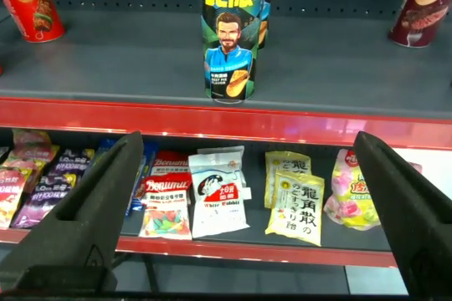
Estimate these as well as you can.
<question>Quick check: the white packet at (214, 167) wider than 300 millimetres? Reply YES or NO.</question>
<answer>NO.</answer>
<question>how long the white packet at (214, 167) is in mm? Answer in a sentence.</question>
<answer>The object referred to as the white packet at (214, 167) is roughly 211 millimetres long.</answer>
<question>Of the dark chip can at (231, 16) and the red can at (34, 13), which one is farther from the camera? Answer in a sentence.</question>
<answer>Out of the red can at (34, 13) and the dark chip can at (231, 16), the one further from the camera is the red can.</answer>
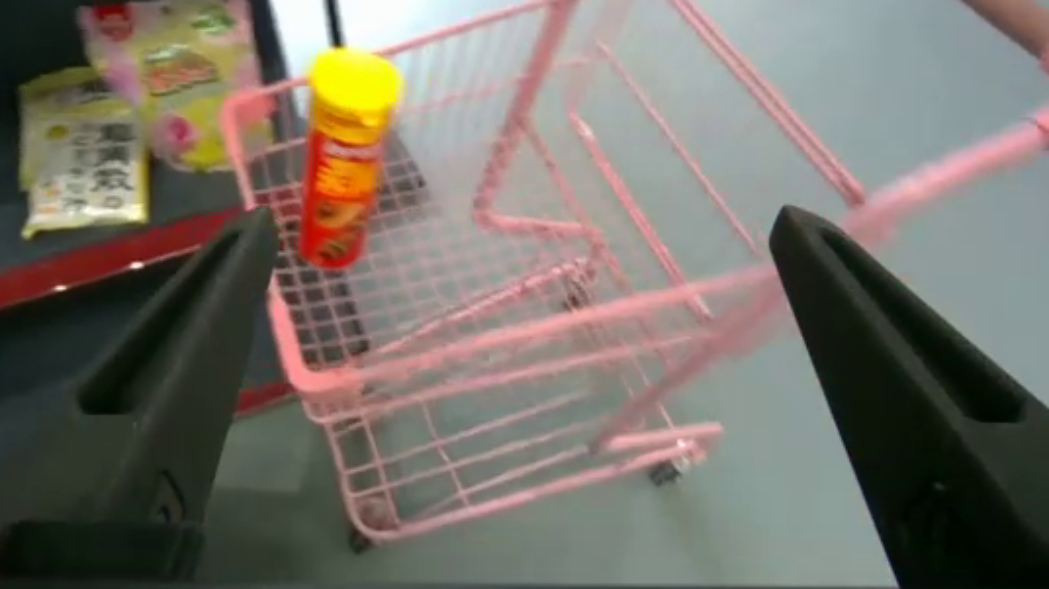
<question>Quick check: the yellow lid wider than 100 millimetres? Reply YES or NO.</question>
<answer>NO.</answer>
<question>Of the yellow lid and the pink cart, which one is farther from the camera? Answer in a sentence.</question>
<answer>Out of the pink cart and the yellow lid, the one further from the camera is the pink cart.</answer>
